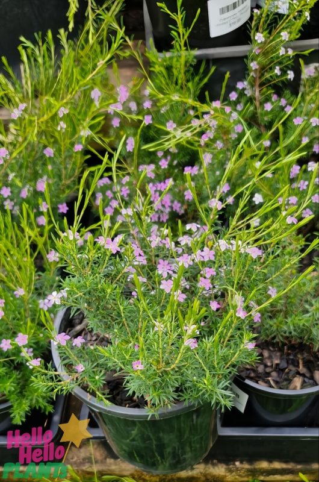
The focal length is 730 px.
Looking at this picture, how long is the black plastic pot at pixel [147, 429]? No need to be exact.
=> 162 millimeters
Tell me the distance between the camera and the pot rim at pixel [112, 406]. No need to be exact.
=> 625 millimeters
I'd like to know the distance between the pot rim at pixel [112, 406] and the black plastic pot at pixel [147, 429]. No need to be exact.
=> 39 millimeters
